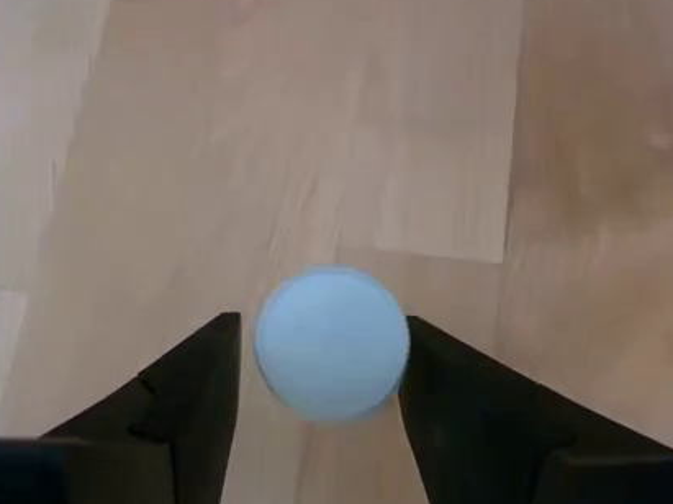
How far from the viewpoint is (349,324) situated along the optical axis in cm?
9.3

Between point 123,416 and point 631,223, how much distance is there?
14.7 centimetres

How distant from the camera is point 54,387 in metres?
0.151

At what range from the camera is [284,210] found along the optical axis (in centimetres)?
16.2

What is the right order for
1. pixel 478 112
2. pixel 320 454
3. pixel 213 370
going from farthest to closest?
pixel 478 112
pixel 320 454
pixel 213 370

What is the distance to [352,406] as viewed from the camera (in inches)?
3.53

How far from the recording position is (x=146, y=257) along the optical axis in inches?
6.31

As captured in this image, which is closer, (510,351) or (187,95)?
(510,351)

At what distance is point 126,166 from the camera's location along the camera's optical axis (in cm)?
16.8

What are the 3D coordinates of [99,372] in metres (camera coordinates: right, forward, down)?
(-0.072, 0.152, 0.036)

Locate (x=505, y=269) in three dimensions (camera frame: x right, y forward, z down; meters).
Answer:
(0.047, 0.156, 0.005)

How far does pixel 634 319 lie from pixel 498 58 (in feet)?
0.283

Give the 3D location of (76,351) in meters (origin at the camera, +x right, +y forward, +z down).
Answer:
(-0.080, 0.154, 0.030)

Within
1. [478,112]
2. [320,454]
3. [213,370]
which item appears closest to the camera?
[213,370]

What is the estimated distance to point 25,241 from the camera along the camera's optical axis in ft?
0.535

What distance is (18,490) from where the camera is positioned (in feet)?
0.107

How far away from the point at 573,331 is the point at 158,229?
124mm

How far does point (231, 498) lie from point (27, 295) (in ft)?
0.295

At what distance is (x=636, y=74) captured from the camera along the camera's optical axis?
169 millimetres

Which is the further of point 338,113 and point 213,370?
point 338,113

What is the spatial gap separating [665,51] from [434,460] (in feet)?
0.491

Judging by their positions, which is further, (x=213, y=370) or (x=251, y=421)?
(x=251, y=421)

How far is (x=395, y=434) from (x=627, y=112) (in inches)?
4.55
